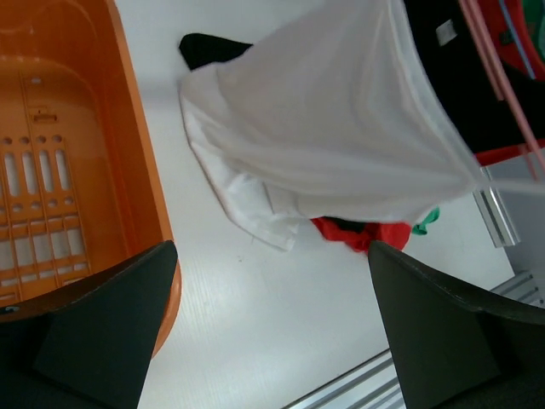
(1) gripper to the red garment at (396, 234): go left or go right? Tell me briefly.
Solution: In this image, the red garment at (396, 234) sits on the gripper's right.
(2) In the approach direction, what's the distance between the fingertips and the red garment at (396, 234)? Tell me briefly.
Solution: To be level with the red garment at (396, 234), the gripper must still advance 234mm.
